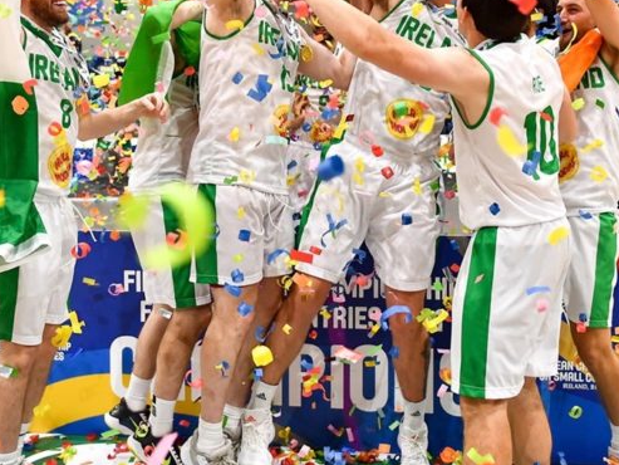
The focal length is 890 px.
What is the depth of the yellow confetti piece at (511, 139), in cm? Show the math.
Opposite edges: (496, 129), (524, 155)
Real span ≈ 10.5 cm
Span in pixels = √((524 - 496)² + (155 - 129)²) = 38 px
Distance from the camera = focal length · real span / span in pixels = 890 · 10.5 / 38 = 245.9 cm
